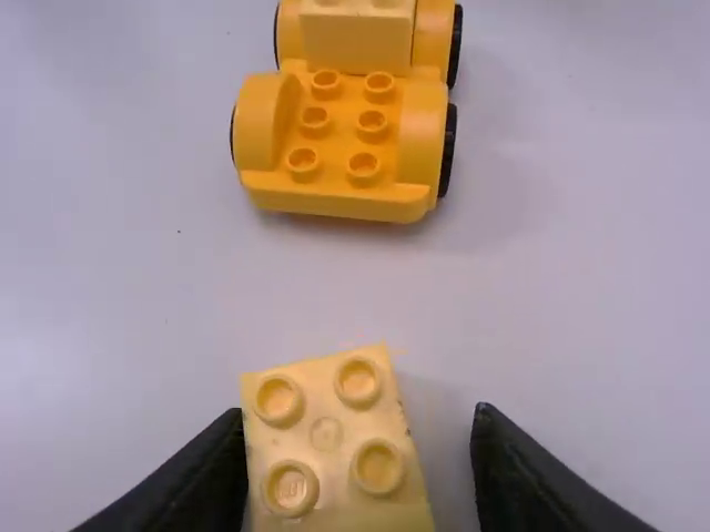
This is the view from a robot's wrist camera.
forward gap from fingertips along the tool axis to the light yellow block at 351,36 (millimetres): 69
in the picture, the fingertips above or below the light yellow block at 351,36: below
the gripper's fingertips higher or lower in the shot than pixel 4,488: higher
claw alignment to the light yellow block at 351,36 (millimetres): 2 to the left; 79 up
